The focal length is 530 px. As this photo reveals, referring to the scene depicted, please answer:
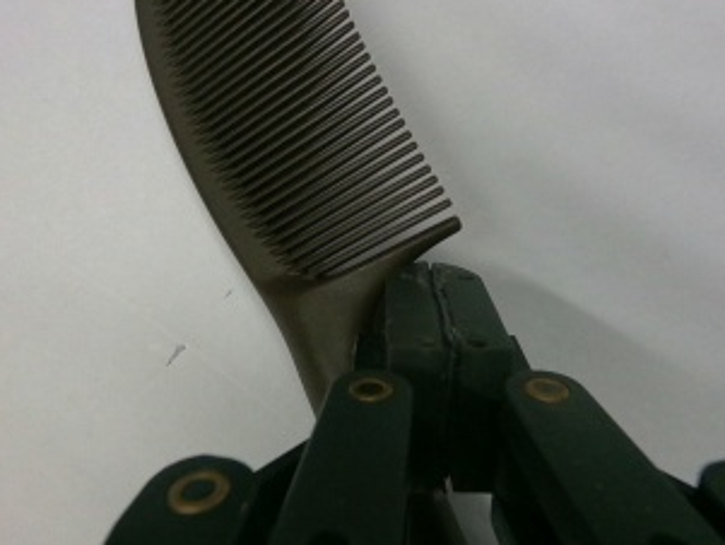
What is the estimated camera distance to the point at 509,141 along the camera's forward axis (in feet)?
0.39

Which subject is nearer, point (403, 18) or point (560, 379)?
point (560, 379)

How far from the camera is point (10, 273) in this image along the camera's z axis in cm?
13.4

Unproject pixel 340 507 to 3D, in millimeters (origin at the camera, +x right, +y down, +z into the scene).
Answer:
(-2, 22, 50)

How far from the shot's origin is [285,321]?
0.313ft

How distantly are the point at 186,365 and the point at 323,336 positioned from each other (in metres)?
0.05

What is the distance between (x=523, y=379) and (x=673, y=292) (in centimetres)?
6.1

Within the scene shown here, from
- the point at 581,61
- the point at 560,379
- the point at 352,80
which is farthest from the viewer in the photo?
the point at 581,61

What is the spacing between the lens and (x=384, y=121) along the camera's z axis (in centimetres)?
9.4

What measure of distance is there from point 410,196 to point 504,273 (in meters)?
0.04

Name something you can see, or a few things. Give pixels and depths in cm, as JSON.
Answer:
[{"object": "comb", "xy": [290, 155], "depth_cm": 9.6}]

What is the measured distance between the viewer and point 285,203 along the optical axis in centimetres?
9.6

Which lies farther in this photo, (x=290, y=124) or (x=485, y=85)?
(x=485, y=85)

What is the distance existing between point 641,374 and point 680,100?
0.204 ft

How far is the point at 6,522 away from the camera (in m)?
0.13

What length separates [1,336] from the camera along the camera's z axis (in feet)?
0.43

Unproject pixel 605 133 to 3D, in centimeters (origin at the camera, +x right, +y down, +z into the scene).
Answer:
(5.5, -3.1, 11.6)

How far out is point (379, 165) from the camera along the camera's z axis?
0.304 feet
